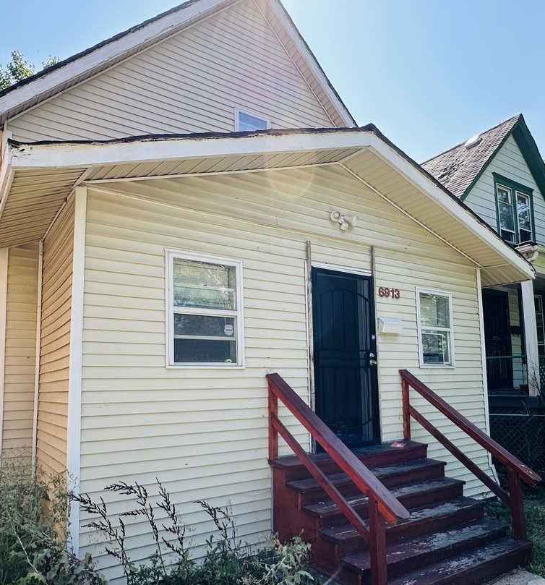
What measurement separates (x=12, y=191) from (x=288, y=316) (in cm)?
283

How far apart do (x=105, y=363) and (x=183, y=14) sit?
5534 mm

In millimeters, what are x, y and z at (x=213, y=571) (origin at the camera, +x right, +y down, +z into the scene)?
(-436, 2066, 3611)

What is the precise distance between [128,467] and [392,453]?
2894 millimetres

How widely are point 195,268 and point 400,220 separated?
3.12 metres

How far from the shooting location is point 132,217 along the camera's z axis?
4.34 m

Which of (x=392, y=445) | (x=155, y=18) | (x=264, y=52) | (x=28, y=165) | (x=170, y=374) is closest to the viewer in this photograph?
(x=28, y=165)

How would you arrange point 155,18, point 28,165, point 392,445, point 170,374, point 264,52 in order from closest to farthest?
point 28,165, point 170,374, point 392,445, point 155,18, point 264,52

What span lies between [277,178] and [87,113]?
2.90 m

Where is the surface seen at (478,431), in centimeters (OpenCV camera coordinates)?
(215, 145, 515)

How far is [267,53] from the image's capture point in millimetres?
8402

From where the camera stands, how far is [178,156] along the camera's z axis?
4.01 m

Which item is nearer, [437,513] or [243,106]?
[437,513]

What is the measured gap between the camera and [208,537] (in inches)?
171

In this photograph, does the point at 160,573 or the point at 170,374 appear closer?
the point at 160,573

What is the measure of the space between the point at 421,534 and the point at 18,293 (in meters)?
5.27

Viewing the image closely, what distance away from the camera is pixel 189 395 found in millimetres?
4447

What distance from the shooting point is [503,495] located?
5.14 m

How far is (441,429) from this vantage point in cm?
651

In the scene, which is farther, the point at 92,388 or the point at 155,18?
the point at 155,18

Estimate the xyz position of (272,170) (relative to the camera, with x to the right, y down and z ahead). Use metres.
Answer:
(0.00, -1.31, 5.28)

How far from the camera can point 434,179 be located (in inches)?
239

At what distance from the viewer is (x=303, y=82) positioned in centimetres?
883
